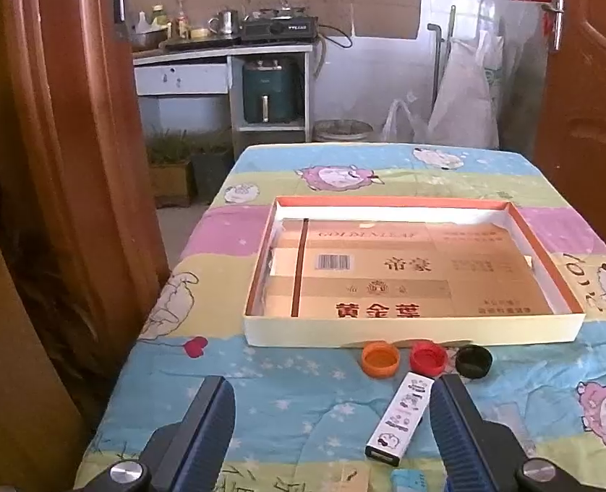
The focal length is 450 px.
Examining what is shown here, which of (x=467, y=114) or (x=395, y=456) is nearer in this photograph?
(x=395, y=456)

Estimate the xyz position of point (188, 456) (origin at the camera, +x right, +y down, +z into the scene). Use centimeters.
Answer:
(-2.4, 4.3, 8.3)

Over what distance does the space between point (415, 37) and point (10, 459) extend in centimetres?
232.9

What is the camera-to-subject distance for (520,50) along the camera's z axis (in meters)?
1.561

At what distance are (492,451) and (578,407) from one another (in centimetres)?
28.4

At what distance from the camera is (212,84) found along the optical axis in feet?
5.840

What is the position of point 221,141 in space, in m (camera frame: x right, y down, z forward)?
(-0.403, -0.516, 2.125)

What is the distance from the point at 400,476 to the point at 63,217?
299mm

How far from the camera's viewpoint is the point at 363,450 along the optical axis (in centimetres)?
27.9

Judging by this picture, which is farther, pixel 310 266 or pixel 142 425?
pixel 310 266

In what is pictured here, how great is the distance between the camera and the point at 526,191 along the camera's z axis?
0.639 metres

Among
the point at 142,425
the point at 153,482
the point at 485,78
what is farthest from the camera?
the point at 485,78

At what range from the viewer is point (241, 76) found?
6.130ft

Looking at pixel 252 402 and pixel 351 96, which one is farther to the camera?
pixel 351 96

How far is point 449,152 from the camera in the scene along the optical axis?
784 millimetres

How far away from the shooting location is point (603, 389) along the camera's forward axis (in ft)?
0.970

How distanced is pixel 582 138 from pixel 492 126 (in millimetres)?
639

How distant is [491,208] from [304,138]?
4.949 ft

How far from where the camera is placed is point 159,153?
6.959 feet

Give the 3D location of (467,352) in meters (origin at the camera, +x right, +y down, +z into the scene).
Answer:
(0.135, 0.088, 0.340)

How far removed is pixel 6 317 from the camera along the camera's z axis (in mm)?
228

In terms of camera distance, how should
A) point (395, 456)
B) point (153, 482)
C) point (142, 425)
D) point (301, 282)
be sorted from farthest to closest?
point (301, 282)
point (142, 425)
point (395, 456)
point (153, 482)

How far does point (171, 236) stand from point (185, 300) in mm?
1536
